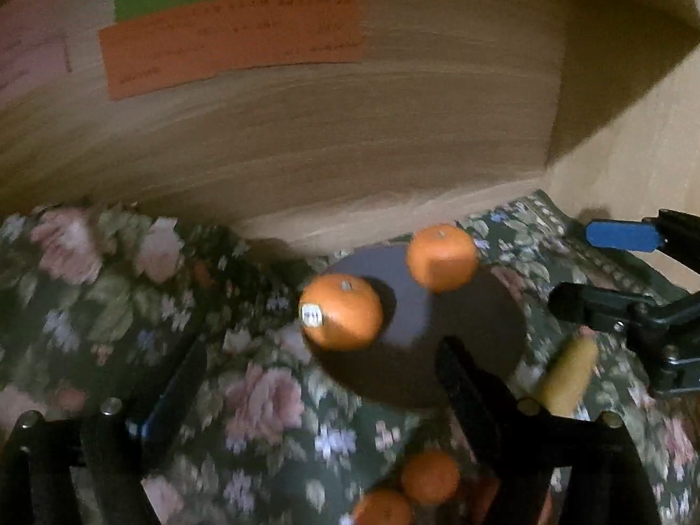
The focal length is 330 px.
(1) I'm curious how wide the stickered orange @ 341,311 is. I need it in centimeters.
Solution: Roughly 6.2 centimeters.
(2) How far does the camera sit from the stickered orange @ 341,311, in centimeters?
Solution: Close to 22.4 centimeters.
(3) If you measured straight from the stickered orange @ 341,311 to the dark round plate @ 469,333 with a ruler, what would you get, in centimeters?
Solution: Roughly 12.2 centimeters in a straight line.
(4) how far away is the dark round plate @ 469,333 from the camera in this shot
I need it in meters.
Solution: It's roughly 0.255 meters from the lens.
